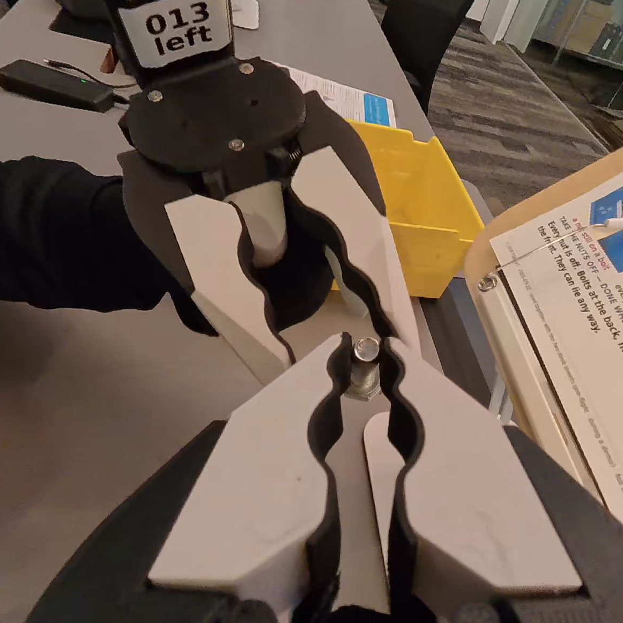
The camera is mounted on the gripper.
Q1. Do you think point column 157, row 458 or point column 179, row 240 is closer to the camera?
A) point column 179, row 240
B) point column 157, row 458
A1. A

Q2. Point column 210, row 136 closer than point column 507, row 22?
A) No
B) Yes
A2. B

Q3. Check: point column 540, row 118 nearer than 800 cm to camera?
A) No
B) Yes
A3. B

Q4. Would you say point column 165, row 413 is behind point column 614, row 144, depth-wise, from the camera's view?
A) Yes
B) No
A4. B

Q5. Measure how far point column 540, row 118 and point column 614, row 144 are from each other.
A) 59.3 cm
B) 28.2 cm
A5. A

